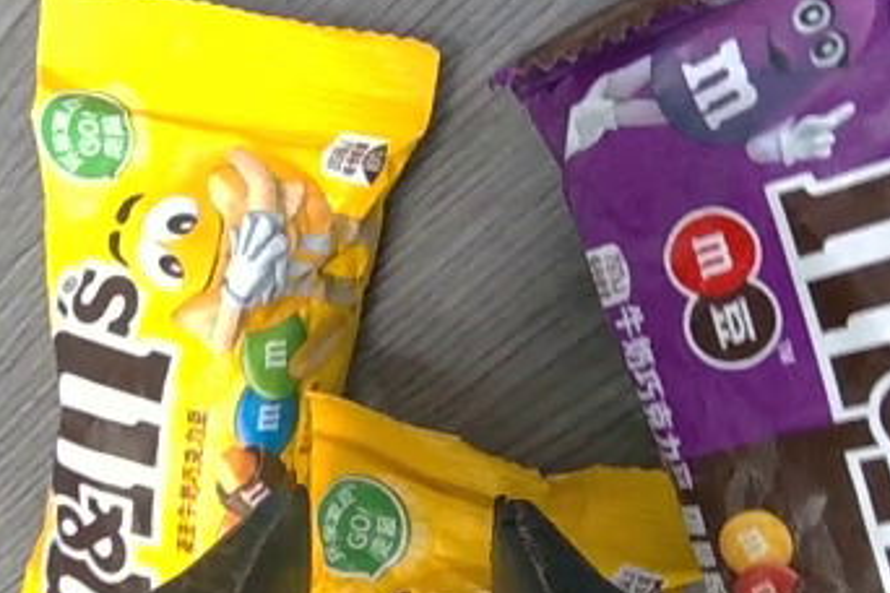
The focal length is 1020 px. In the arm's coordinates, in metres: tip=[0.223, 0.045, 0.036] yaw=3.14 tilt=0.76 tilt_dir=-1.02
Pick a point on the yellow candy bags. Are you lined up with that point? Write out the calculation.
Yellow candy bags: at (206, 334)
Going straight down, the gripper lands at: (403, 516)
Error right in the picture ≈ -0.030 m
Error up in the picture ≈ 0.025 m
Picture right, in the arm's axes = (cos(yaw), sin(yaw)) = (cos(3.14), sin(3.14)) = (-1.000, 0.002)
Picture up, in the arm's axes = (-sin(yaw), cos(yaw)) = (-0.002, -1.000)
Move = error right * picture right + error up * picture up = -0.030 * (-1.000, 0.002) + 0.025 * (-0.002, -1.000) = (0.030, -0.025) m
Goal = tip + move = (0.223, 0.045) + (0.030, -0.025) = (0.253, 0.020) m
Length of the move = sqrt(0.030^2 + (-0.025)^2) = 0.039 m
Lined up (within 0.02 m)? 0.039 >= 0.02, so no
